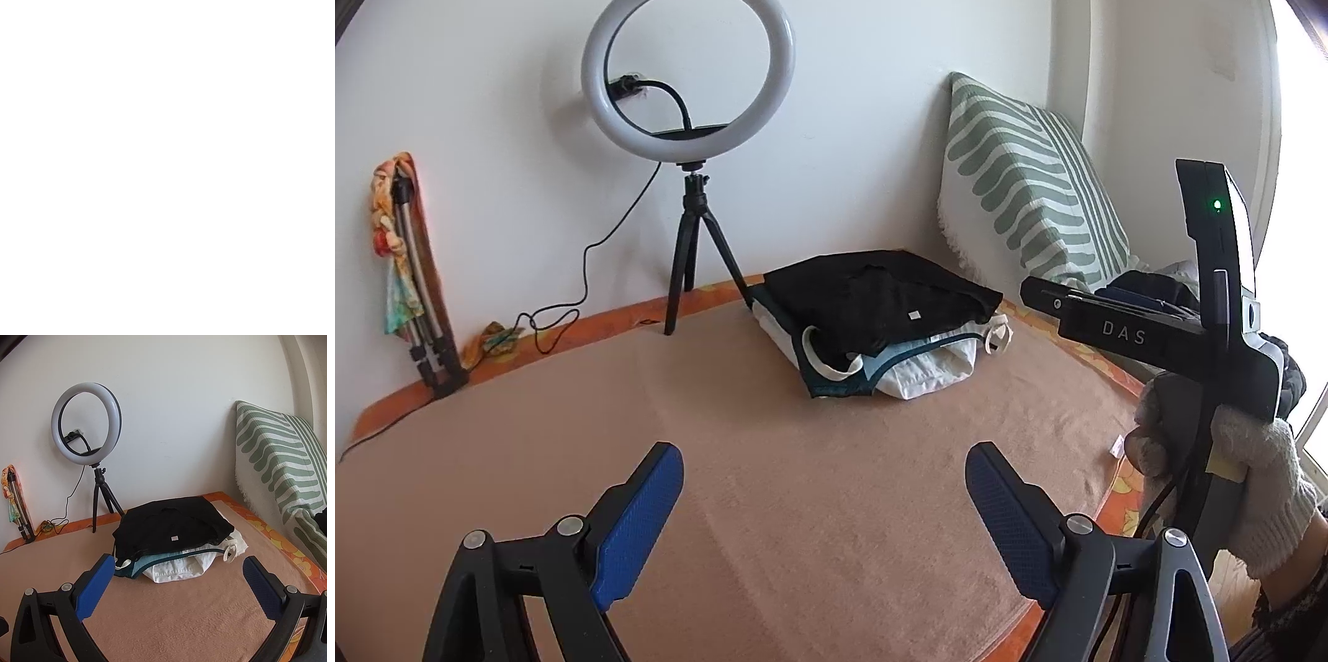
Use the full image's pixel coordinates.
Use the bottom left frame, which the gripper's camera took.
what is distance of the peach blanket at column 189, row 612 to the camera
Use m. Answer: About 0.213 metres.
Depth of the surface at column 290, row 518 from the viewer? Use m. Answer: About 0.358 metres from the camera.
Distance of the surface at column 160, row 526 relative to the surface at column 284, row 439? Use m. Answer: My estimate is 0.590 metres.
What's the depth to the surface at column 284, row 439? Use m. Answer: That's 0.450 metres.
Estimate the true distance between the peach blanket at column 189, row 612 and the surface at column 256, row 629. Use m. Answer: Around 0.125 metres.
